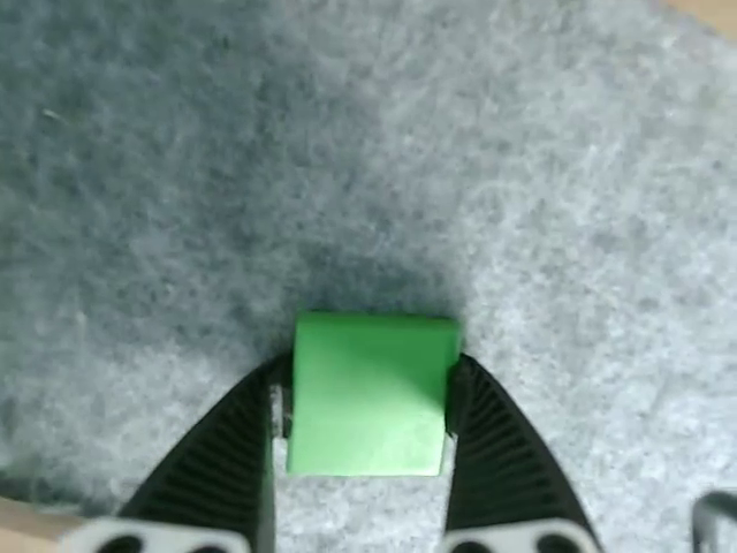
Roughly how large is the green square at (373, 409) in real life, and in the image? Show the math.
True span: about 3.7 cm
Opposite edges: (369, 475), (379, 316)
Span in the image = sqrt((379 - 369)^2 + (475 - 316)^2) = 159 px
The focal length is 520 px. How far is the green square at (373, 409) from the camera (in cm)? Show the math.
Depth = focal length * true span / span in the image = 520 * 3.7 / 159 = 12.1 cm
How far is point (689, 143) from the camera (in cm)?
12.7
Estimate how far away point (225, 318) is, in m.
0.135
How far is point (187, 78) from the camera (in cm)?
12.3
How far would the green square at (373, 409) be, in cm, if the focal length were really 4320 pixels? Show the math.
Depth = focal length * true span / span in the image = 4320 * 3.7 / 159 = 100.5 cm
